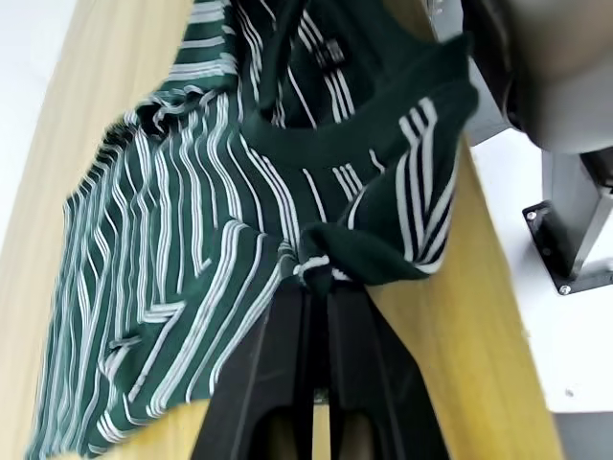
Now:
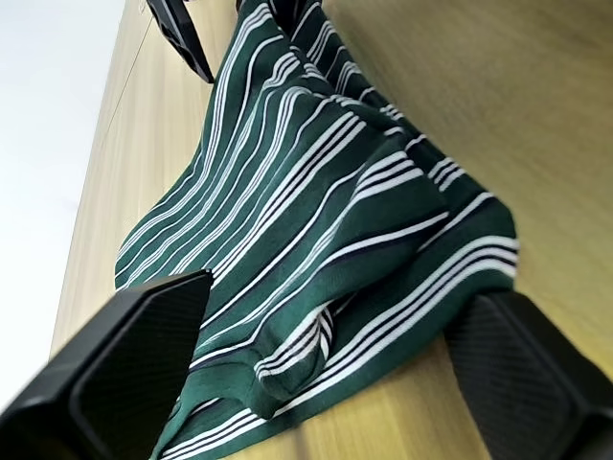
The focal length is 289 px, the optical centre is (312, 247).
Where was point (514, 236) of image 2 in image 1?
moved
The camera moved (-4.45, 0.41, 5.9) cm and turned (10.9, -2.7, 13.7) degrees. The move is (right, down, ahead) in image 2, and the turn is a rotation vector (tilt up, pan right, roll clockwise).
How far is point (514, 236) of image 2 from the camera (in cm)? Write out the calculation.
In image 1: it moved, so can't triangulate
Depth by eye ≈ 8.1 cm
